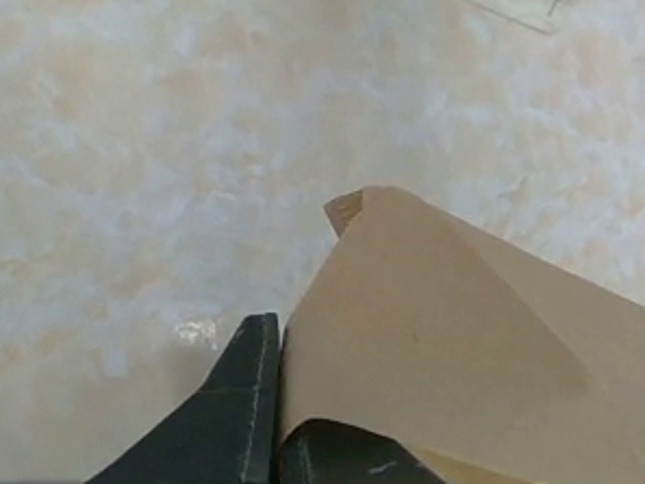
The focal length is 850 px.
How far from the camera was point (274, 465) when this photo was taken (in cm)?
8.6

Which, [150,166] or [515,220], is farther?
[515,220]

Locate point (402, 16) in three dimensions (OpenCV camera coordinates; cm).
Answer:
(4.9, -13.9, 52.3)

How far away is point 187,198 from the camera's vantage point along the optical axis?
1.461 ft

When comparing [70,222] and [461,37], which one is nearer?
[70,222]

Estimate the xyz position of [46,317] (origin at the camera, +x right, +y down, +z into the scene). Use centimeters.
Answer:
(-13.4, 3.7, 40.4)

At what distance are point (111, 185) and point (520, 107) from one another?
0.899 feet

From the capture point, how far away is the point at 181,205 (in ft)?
1.454

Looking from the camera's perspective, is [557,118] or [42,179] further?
[557,118]

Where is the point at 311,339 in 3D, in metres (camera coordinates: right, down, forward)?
(-0.002, 0.015, 0.131)

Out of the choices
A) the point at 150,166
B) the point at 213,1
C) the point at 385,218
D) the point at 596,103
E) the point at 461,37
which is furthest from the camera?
the point at 596,103

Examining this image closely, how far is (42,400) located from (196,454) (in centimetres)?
33.9

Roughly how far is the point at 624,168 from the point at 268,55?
0.268 metres

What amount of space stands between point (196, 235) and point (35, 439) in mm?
129

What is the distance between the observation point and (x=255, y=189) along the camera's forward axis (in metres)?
0.463

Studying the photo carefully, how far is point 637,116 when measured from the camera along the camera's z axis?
60.4 cm

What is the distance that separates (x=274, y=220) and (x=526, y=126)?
0.192m

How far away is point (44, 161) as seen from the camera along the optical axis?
0.413 metres

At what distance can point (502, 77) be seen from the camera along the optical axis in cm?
55.3

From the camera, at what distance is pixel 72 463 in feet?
1.318

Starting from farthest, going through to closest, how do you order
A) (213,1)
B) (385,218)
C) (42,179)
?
(213,1)
(42,179)
(385,218)

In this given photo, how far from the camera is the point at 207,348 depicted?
44.0 centimetres

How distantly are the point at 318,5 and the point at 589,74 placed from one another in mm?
207
